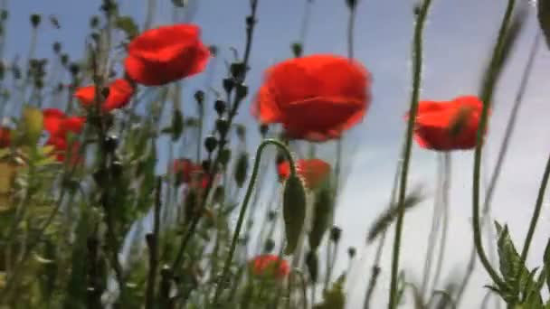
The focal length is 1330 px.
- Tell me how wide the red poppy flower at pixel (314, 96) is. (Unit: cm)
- ~6.0 centimetres.
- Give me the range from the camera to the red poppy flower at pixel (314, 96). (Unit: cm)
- ~69.1 centimetres.
